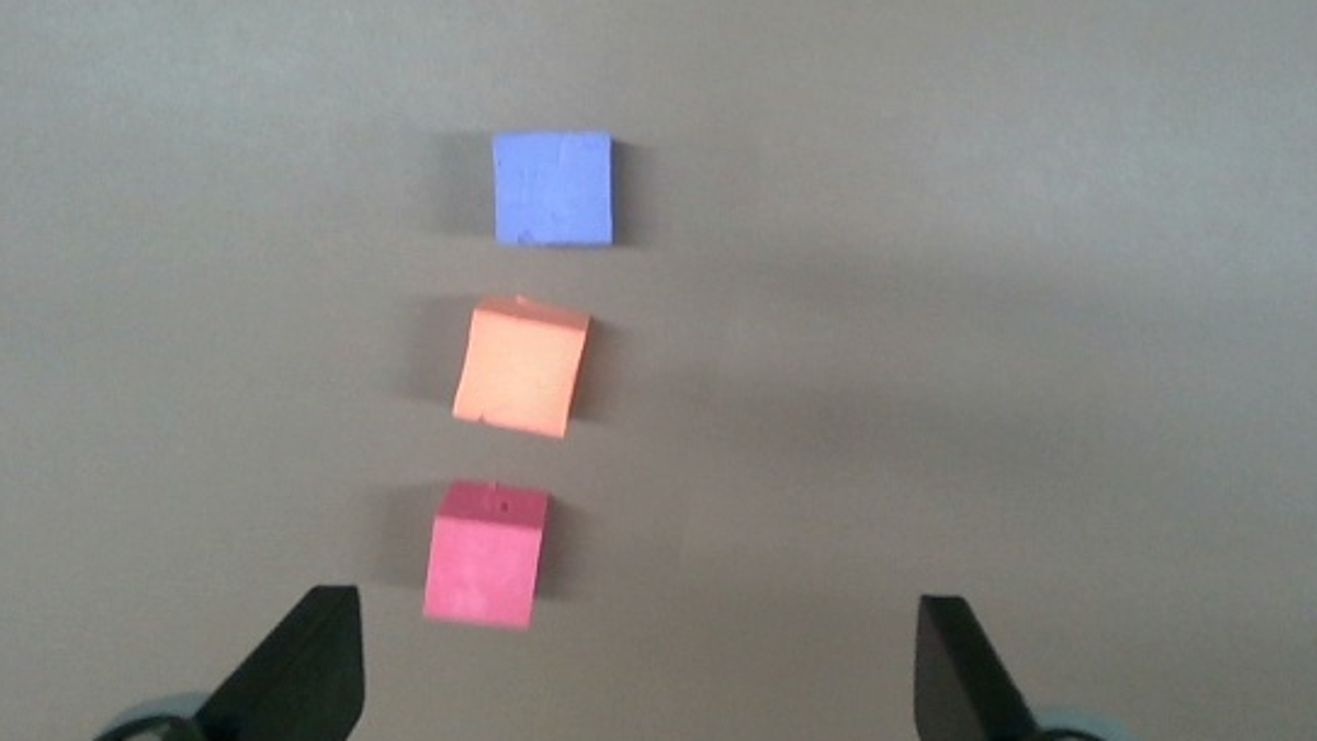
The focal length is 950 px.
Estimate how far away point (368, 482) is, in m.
0.571
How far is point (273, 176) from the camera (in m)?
0.540
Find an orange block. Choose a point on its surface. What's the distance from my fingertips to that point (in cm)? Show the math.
Where the fingertips would meet: at (641, 648), depth ~ 16.4 cm
Orange block: at (528, 343), depth ~ 51.0 cm
Forward = object depth - fingertip depth = 51.0 - 16.4 = 34.6 cm
Right of the fingertips ~ -8.3 cm
Down from the fingertips ~ -3.4 cm
Straight-line distance = sqrt(forward**2 + right**2 + down**2) = sqrt(34.6**2 + (-8.3)**2 + (-3.4)**2) = 35.7 cm
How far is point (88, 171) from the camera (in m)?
0.528
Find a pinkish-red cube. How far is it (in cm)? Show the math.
Pixel: (484, 560)
Edges: (474, 623), (495, 484)
Span in pixels = sqrt((495 - 474)**2 + (623 - 484)**2) = 141 px
Actual span ~ 8.0 cm
Distance from the camera = focal length * actual span / span in pixels = 950 * 8.0 / 141 = 53.9 cm
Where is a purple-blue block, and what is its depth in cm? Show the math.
Pixel: (550, 173)
Edges: (496, 188), (611, 188)
Span in pixels = 611 - 496 = 115 px
Actual span ~ 6.0 cm
Distance from the camera = focal length * actual span / span in pixels = 950 * 6.0 / 115 = 49.6 cm
